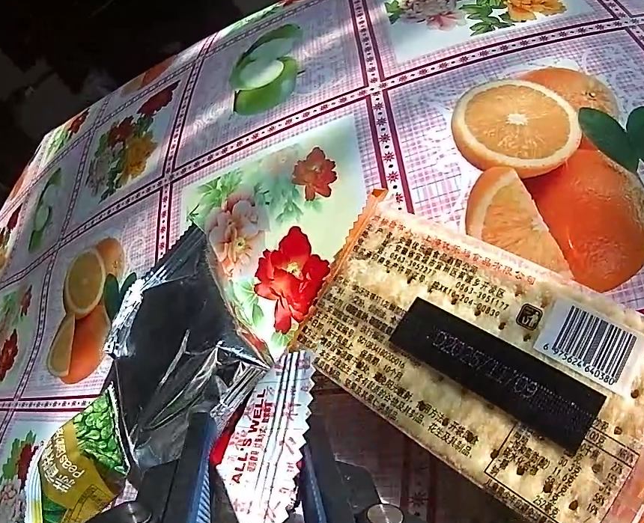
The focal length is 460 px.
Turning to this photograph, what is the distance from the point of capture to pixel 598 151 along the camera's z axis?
0.134 m

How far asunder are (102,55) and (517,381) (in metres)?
2.580

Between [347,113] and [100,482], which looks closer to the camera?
[100,482]

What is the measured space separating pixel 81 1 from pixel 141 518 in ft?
8.197

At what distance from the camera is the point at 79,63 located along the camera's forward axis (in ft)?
6.904

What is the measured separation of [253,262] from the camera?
7.56 inches

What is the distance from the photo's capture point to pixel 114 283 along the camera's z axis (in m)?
0.239

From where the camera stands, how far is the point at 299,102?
0.218 meters

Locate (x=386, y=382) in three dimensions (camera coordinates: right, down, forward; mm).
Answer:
(18, 32, 120)

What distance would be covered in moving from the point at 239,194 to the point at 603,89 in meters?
0.164

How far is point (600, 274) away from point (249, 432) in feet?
0.368

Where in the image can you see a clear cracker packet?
(504, 382)

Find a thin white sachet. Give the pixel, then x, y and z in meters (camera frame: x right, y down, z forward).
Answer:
(268, 456), at (-0.012, 0.047, 0.103)

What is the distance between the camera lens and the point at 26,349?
266 millimetres

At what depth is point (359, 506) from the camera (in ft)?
0.267

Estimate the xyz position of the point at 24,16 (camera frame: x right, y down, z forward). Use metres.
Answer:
(-1.489, -1.364, 1.808)

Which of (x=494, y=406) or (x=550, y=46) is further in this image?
(x=550, y=46)

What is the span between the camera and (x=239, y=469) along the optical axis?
103 millimetres
